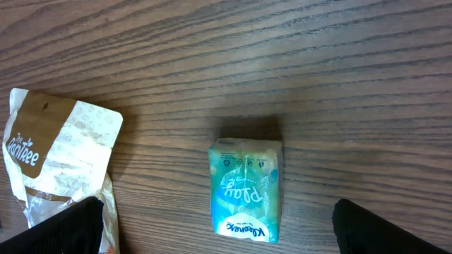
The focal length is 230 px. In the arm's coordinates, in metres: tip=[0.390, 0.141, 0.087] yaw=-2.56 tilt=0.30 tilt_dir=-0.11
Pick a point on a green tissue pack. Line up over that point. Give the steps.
Green tissue pack: pixel (246, 191)
Going straight down, the gripper lands at: (242, 165)
Error right in the image ≈ 0.004 m
Error up in the image ≈ -0.016 m
Image right, in the arm's axes = (cos(yaw), sin(yaw)) = (cos(-2.56), sin(-2.56)) = (-0.836, -0.549)
Image up, in the arm's axes = (-sin(yaw), cos(yaw)) = (0.549, -0.836)
Move = error right · image right + error up · image up = 0.004 · (-0.836, -0.549) + (-0.016) · (0.549, -0.836) = (-0.012, 0.011) m
Goal = tip + move = (0.390, 0.141) + (-0.012, 0.011) = (0.378, 0.152) m
Distance to move = √((-0.012)² + 0.011²) = 0.016 m
Lined up to begin with (within 0.02 m)? 0.016 < 0.02, so yes
